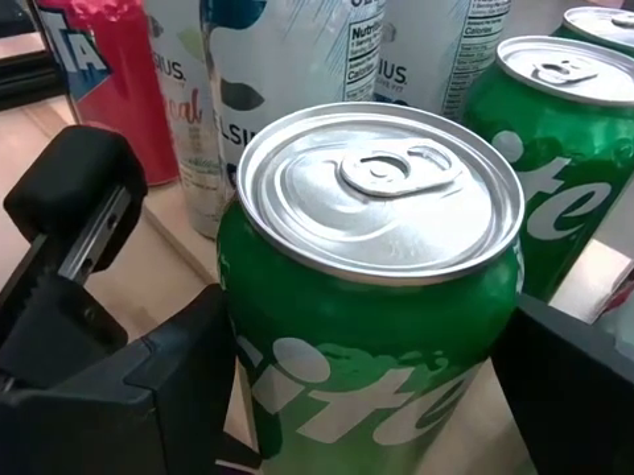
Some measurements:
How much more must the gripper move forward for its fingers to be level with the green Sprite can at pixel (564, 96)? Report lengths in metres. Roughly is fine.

0.04 m forward.

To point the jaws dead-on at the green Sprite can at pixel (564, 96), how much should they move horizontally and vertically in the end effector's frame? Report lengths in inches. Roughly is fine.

The alignment correction needed for the green Sprite can at pixel (564, 96) in gripper coordinates is 2 in to the right and 2 in up.

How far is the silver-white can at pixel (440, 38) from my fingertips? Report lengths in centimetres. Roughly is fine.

About 11 cm from the silver-white can at pixel (440, 38).

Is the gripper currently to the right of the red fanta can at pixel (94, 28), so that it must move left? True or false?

true

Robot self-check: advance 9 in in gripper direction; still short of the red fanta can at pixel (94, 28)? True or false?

false

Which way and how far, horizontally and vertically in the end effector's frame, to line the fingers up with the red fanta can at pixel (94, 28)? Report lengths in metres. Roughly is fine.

The sideways and vertical offset from the gripper's axis to the red fanta can at pixel (94, 28) is 0.12 m to the left and 0.08 m up.

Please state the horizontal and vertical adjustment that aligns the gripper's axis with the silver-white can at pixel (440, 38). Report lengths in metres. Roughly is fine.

To line the gripper up with the silver-white can at pixel (440, 38) in its own frame, it should move 0.03 m to the right and 0.07 m up.

